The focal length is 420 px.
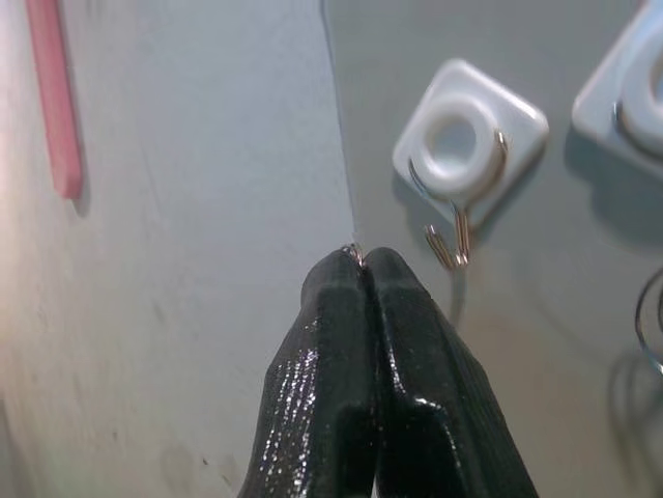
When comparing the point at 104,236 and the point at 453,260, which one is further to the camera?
the point at 104,236

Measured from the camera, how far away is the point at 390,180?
0.498 ft

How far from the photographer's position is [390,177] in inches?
5.98

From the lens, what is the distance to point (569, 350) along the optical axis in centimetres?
11.3

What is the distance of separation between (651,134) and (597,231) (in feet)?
0.083

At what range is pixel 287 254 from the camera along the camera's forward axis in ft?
0.683

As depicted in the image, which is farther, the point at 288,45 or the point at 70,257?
the point at 70,257

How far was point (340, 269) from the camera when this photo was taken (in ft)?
0.269

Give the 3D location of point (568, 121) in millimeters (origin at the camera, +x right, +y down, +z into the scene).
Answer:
(62, -33, 109)

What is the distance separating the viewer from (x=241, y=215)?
23.6cm

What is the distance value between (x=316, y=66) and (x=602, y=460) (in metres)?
0.169

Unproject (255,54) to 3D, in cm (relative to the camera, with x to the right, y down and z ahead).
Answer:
(-3.8, -9.6, 20.9)

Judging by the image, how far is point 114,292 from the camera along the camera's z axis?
423 mm

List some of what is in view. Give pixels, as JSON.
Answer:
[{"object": "thin metal ring", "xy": [353, 252]}]

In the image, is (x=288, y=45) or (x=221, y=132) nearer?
(x=288, y=45)

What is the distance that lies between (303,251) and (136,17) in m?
0.232

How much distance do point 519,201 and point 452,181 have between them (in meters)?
0.021

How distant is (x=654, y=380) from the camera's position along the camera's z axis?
3.91 inches
